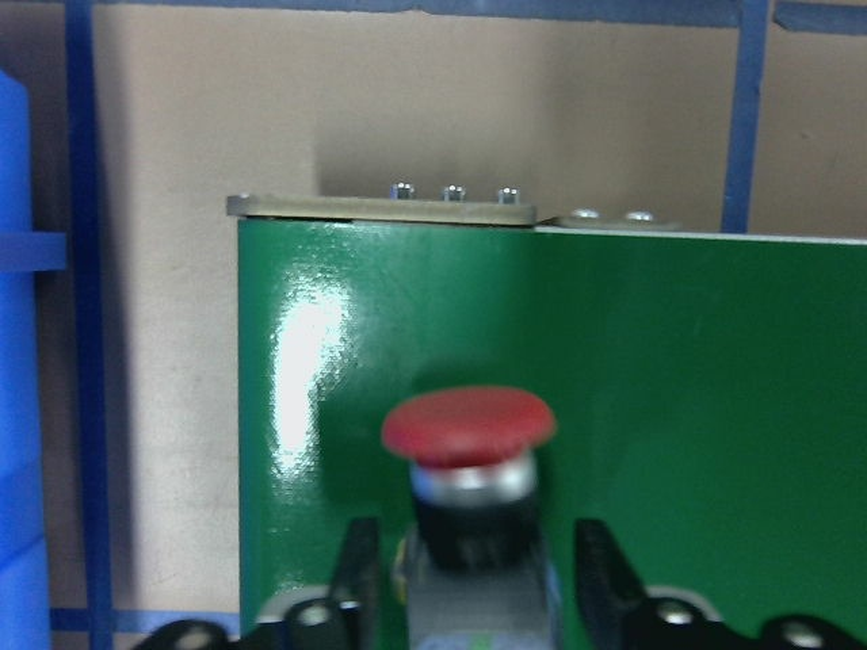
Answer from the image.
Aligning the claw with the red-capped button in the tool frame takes 0.4 cm left and 4.0 cm up.
